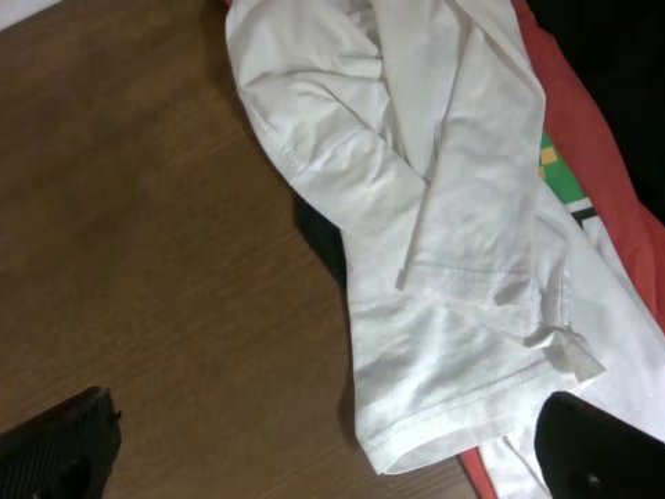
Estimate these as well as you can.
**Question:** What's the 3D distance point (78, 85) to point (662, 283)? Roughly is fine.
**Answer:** 40 cm

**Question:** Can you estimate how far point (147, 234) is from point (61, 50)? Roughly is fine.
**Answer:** 15 cm

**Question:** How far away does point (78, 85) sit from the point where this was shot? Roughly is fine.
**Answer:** 30 cm

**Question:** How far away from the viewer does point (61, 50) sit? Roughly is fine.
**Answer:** 31 cm

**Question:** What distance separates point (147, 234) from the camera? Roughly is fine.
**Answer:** 29 cm

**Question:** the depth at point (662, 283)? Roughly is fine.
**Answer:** 28 cm

